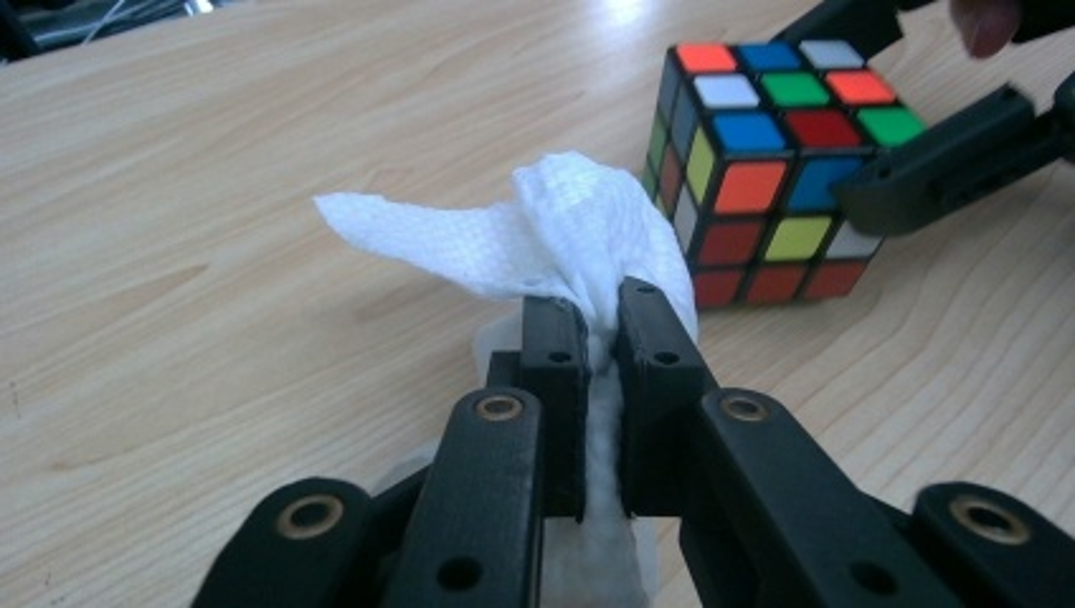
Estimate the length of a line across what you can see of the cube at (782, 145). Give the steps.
True size ~ 7.5 cm
Opposite edges: (781, 44), (786, 300)
Size in the image = sqrt((786 - 781)**2 + (300 - 44)**2) = 256 px
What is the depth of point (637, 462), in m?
0.08
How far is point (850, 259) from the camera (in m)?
0.16
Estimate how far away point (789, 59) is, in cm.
15.6
